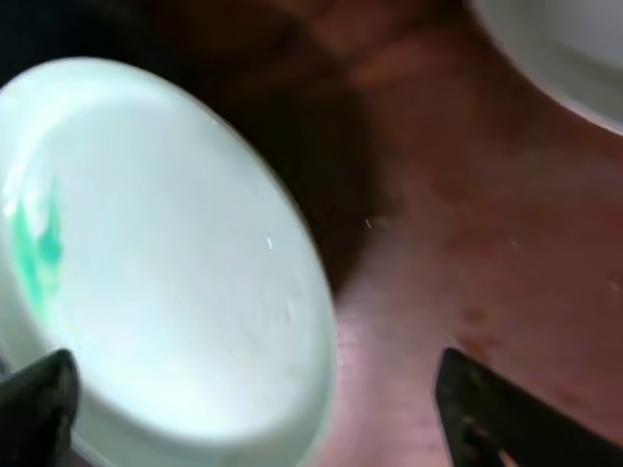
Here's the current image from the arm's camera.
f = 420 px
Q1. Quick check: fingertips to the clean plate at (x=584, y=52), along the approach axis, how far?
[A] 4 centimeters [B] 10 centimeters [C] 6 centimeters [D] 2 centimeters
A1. C

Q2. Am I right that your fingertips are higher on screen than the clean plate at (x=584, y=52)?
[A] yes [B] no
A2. B

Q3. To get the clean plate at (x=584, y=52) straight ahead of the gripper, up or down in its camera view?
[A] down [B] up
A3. B

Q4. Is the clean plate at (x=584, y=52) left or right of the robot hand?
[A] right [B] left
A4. A

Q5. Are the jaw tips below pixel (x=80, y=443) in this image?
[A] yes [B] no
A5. B

